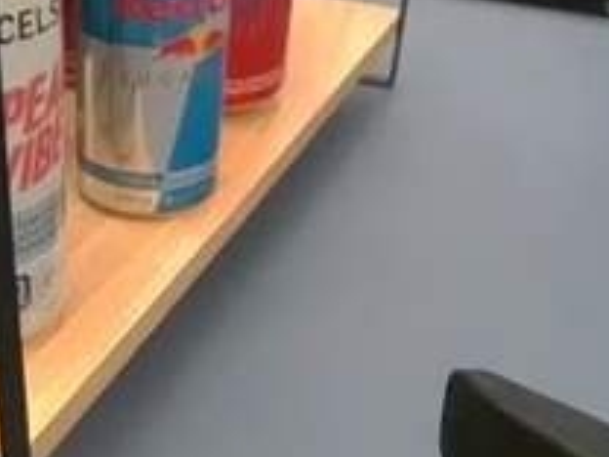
Query: Depth of the spot at 177,279 from the viewer? I need it in millimetres.
Result: 321 millimeters.
Query: Does the spot at 159,388 or the spot at 531,133 sit farther from the camera?
Result: The spot at 531,133.
Query: Depth-wise, which is further back, the spot at 592,370 or the spot at 86,253?
Result: The spot at 592,370.
Query: Need depth of the spot at 387,332 from the camera. I need it in millimetres.
Result: 403 millimeters.
